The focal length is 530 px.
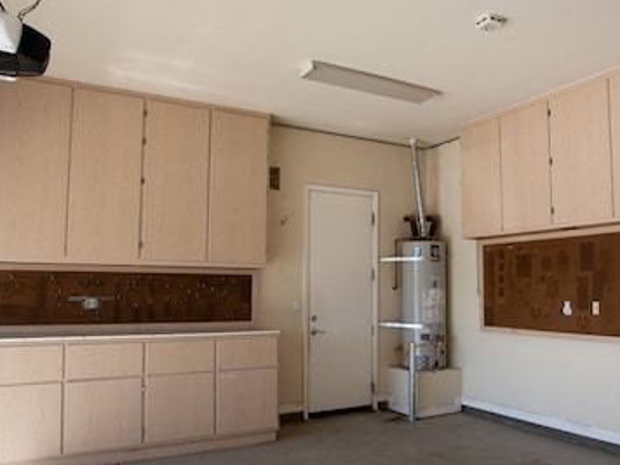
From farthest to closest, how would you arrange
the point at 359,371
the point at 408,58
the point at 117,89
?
the point at 359,371 → the point at 117,89 → the point at 408,58

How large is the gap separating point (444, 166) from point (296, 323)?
2449 millimetres

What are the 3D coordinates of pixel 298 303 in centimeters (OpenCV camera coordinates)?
(-10, 73, 536)

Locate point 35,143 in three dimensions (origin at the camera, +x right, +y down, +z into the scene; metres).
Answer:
(-2.08, -0.67, 4.26)

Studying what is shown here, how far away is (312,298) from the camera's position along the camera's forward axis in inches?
214

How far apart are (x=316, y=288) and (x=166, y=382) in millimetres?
1852

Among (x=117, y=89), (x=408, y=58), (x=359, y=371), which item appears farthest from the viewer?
(x=359, y=371)

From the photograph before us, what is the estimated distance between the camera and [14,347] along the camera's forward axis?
12.4 feet

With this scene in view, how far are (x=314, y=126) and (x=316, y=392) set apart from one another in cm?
272

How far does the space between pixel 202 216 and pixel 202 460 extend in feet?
6.53

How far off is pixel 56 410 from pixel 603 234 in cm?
436

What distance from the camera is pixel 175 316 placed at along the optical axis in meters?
4.79

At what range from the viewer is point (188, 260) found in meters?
4.63

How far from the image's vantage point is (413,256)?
554 centimetres

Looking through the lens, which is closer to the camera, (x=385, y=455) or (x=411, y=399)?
(x=385, y=455)

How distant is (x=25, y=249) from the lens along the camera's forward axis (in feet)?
13.6

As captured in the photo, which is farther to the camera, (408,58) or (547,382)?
(547,382)

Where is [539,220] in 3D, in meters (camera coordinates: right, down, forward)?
(1.99, -0.10, 4.44)

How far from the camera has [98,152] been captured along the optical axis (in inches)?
174

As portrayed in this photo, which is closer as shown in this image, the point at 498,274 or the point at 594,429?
the point at 594,429

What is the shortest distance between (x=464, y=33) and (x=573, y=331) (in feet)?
8.62

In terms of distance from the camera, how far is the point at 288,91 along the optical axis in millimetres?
4532

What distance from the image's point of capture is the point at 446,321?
18.8 feet
